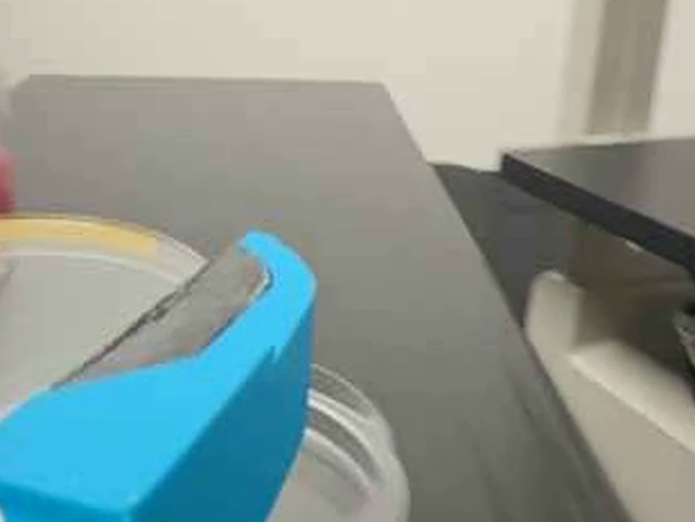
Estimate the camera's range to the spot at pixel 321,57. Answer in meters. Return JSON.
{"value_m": 1.077}

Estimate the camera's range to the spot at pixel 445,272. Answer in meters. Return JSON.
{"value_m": 0.349}

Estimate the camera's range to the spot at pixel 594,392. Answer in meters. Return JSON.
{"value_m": 0.432}

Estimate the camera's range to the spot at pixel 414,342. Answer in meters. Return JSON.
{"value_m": 0.296}

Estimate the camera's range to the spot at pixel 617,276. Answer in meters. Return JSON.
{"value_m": 0.446}

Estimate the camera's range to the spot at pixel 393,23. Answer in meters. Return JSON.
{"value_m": 1.068}

